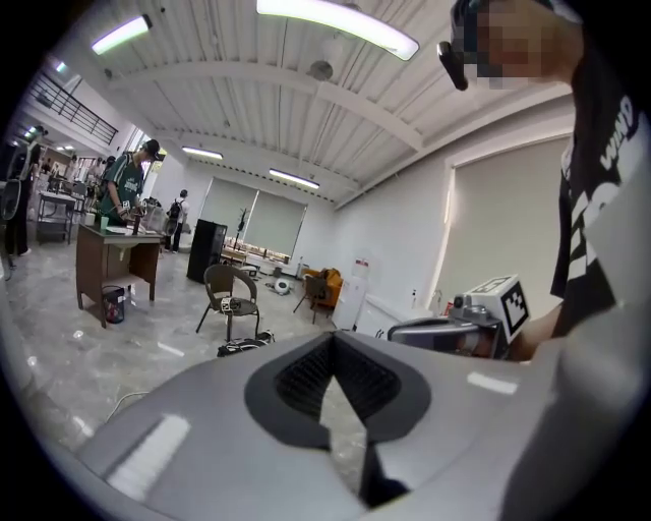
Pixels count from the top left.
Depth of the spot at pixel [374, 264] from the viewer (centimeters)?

About 231.8 cm

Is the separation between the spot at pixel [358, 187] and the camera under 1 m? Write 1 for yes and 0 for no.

0

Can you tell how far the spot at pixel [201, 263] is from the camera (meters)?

About 2.055 m

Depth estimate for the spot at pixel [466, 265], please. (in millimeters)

About 1134 mm

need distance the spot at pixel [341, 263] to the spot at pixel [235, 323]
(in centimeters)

About 252.1 cm

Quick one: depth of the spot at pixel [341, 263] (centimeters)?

About 353.6 cm

